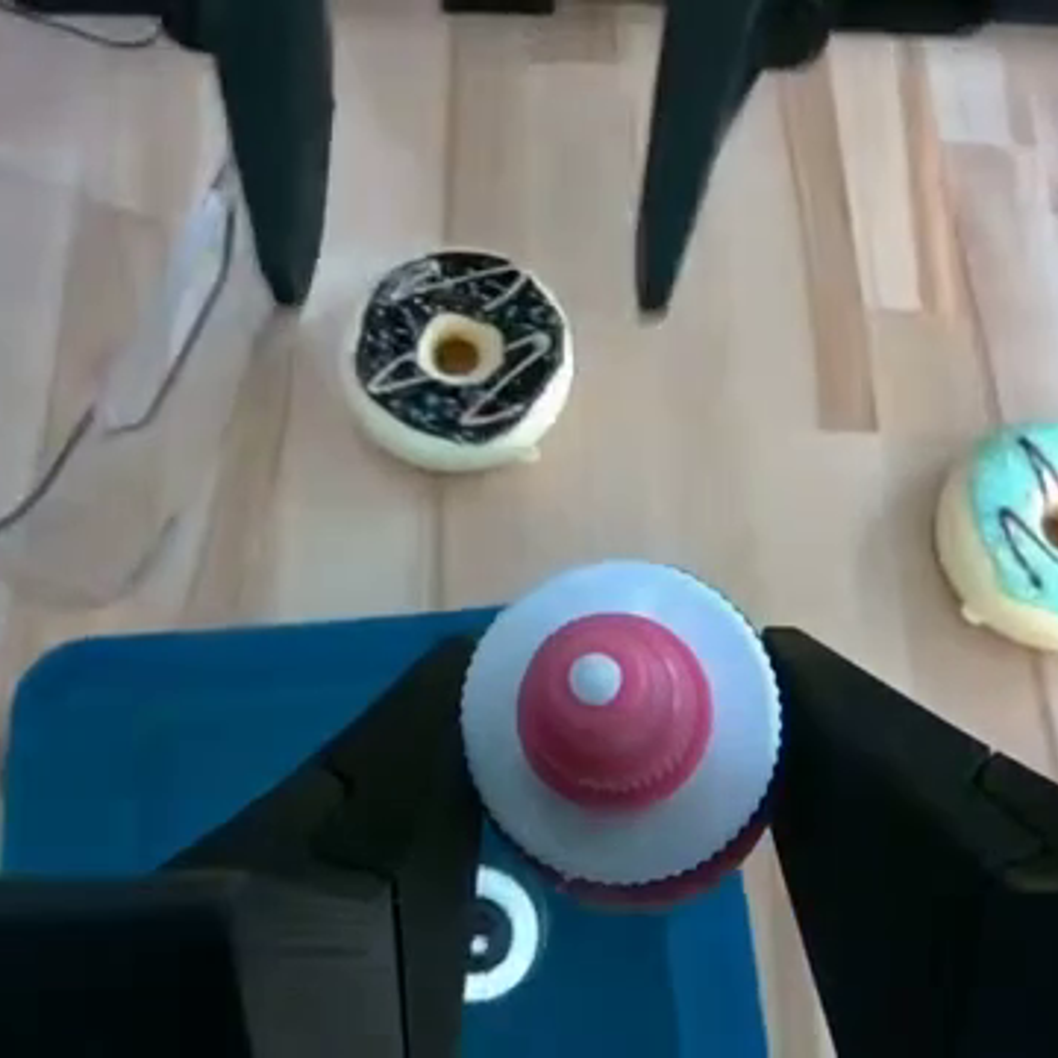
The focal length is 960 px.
Of the pink cap near (609, 695) and the chocolate-iced donut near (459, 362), the more compact one in real life is the pink cap.
Relative to the pink cap near (609, 695), the chocolate-iced donut in camera depth is farther.
In image terms, the vertical direction the chocolate-iced donut must move to reach the pink cap near (609, 695) is down.
